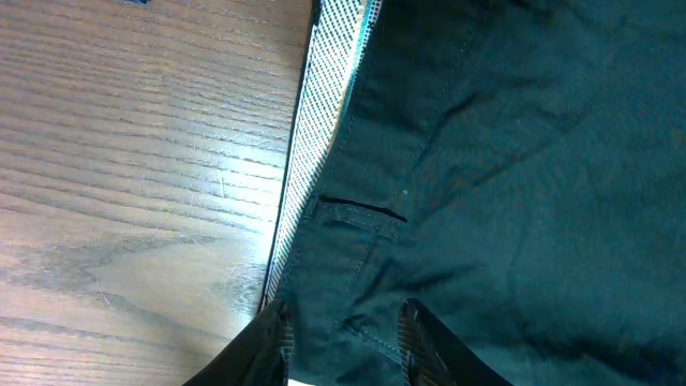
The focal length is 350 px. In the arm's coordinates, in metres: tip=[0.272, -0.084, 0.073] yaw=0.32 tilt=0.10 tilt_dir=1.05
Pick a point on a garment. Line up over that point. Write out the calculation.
Garment: at (496, 208)
Where the gripper would land: (331, 199)
Gap right in the picture ~ 0.085 m
Gap up in the picture ~ -0.007 m
Picture right, in the arm's axes = (cos(yaw), sin(yaw)) = (cos(0.32), sin(0.32)) = (0.949, 0.315)
Picture up, in the arm's axes = (-sin(yaw), cos(yaw)) = (-0.315, 0.949)
Move = gap right * picture right + gap up * picture up = 0.085 * (0.949, 0.315) + (-0.007) * (-0.315, 0.949) = (0.083, 0.020) m
New position = tip + move = (0.272, -0.084) + (0.083, 0.020) = (0.355, -0.064) m
Distance to move = sqrt(0.083**2 + 0.020**2) = 0.085 m
Lined up before moving (within 0.02 m)? 0.085 >= 0.02, so no
